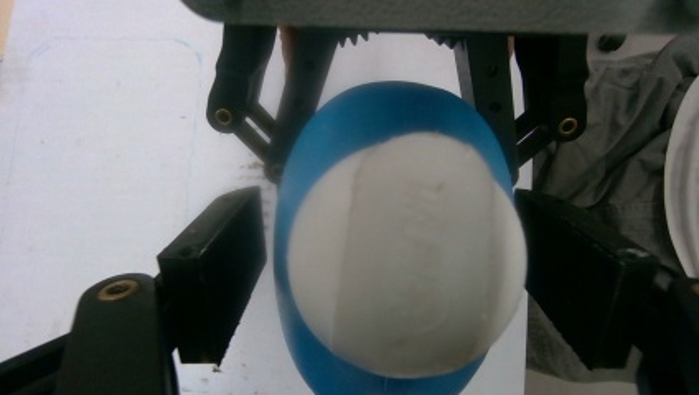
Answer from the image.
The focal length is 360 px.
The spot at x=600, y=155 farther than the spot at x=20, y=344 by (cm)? Approx. 6.9 centimeters
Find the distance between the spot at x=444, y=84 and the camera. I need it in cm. Approx. 31.5 centimeters
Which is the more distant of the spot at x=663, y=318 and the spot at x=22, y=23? The spot at x=22, y=23
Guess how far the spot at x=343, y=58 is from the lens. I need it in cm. Approx. 32.3 centimeters
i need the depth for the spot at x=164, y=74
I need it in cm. Approx. 33.4 centimeters
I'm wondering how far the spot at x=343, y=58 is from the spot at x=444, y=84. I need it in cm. Approx. 9.3 centimeters
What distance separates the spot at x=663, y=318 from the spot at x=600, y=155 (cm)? Approx. 38.7 centimeters
